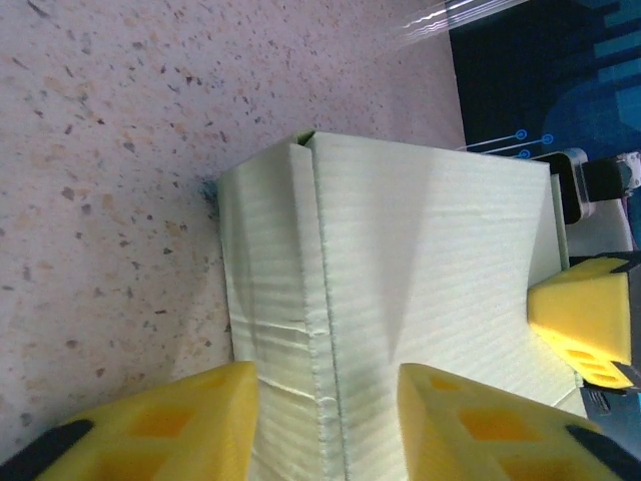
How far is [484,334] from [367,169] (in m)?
0.072

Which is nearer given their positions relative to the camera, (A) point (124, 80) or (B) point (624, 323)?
(A) point (124, 80)

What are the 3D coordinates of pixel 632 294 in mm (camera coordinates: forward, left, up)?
(147, -119, -21)

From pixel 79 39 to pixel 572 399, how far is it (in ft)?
0.728

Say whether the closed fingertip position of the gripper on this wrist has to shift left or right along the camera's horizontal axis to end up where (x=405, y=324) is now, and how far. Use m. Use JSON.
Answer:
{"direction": "right", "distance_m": 0.021}

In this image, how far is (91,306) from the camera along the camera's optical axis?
8.0 centimetres

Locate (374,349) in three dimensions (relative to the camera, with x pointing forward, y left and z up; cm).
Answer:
(9.3, -1.3, -2.6)

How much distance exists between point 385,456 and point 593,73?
779mm

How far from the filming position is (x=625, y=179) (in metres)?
0.211

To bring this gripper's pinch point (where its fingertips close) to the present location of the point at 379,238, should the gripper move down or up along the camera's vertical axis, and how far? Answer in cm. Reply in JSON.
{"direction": "up", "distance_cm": 3.4}

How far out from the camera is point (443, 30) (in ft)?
2.098

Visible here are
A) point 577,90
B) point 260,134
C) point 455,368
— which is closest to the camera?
point 455,368

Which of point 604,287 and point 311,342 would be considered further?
point 604,287

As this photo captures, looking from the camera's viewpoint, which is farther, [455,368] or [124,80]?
[455,368]

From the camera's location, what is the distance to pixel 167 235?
0.099 m

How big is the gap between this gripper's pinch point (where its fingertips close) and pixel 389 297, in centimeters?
2.6

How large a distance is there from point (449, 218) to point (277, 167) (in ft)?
0.191

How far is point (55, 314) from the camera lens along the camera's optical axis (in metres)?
0.074

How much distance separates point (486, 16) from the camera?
0.716 m

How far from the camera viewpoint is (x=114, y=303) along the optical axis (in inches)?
3.32

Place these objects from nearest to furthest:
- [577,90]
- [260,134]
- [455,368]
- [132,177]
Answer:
1. [132,177]
2. [455,368]
3. [260,134]
4. [577,90]

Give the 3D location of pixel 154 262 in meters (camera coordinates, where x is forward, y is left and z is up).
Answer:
(0.095, 0.040, -0.005)

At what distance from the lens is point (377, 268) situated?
0.095 metres

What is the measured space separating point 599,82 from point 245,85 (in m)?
0.731

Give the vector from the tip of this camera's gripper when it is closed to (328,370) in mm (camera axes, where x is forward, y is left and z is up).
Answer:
(-9, 0, 6)

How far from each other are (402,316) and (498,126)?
2.385 ft

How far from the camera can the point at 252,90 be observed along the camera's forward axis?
0.461 feet
